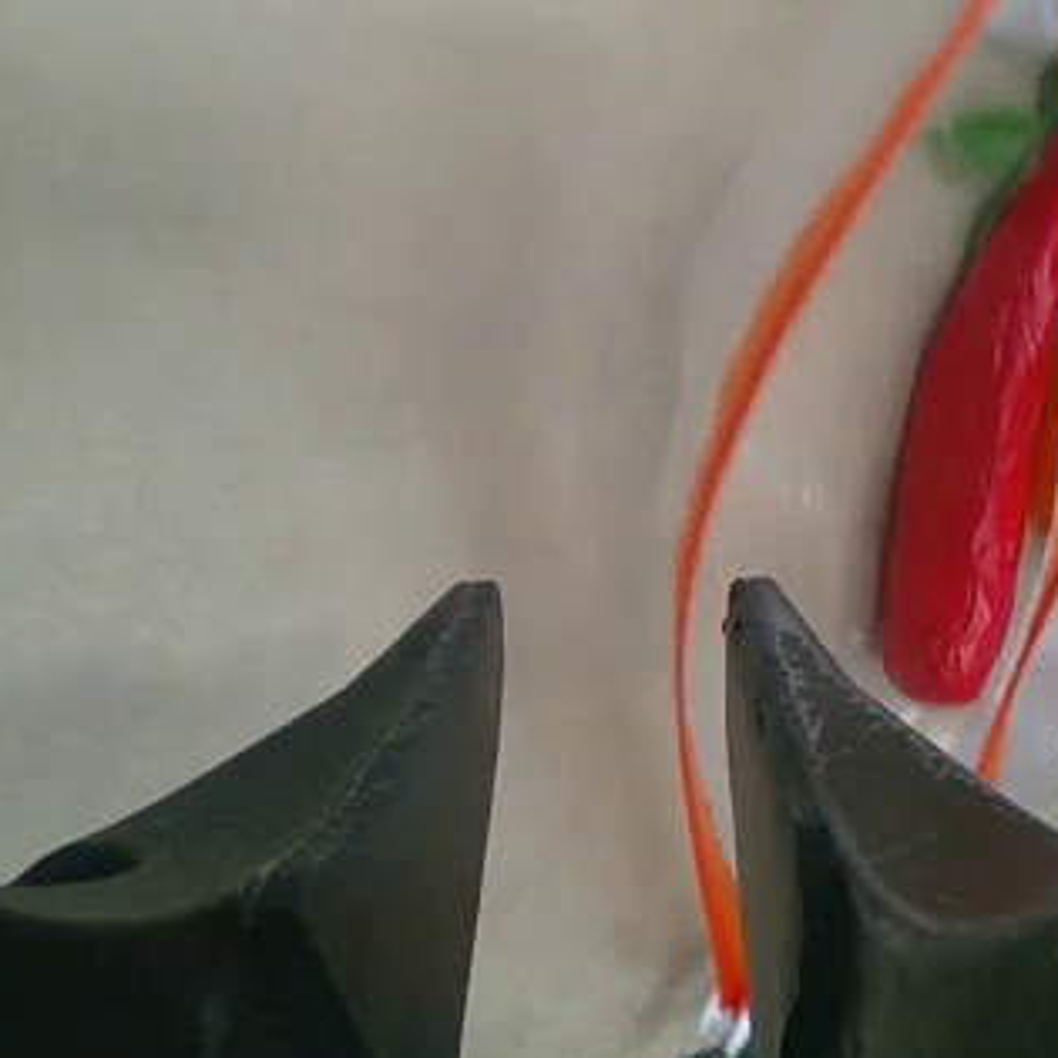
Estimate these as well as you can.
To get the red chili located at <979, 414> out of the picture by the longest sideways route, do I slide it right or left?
left
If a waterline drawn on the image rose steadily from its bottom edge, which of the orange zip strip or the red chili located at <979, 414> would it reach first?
the red chili
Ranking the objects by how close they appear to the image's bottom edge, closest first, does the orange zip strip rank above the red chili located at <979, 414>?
no
